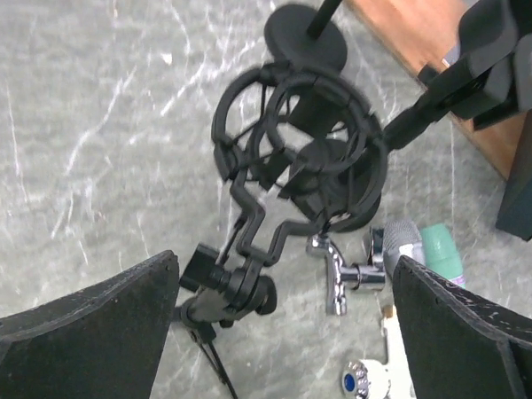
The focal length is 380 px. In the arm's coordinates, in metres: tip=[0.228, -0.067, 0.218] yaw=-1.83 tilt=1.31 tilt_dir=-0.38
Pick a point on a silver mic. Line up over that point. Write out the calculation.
Silver mic: at (402, 239)
Going straight down, the gripper lands at: (195, 320)
Error right in the picture ≈ 0.191 m
Error up in the picture ≈ 0.087 m
Picture right, in the arm's axes = (cos(yaw), sin(yaw)) = (cos(-1.83), sin(-1.83)) = (-0.256, -0.967)
Picture up, in the arm's axes = (-sin(yaw), cos(yaw)) = (0.967, -0.256)
Move = error right × picture right + error up × picture up = 0.191 × (-0.256, -0.967) + 0.087 × (0.967, -0.256) = (0.035, -0.207) m
Goal = tip + move = (0.228, -0.067) + (0.035, -0.207) = (0.263, -0.274) m
Distance to move = √(0.035² + (-0.207)²) = 0.210 m
Lined up before moving (within 0.02 m)? 0.210 ≥ 0.02, so no
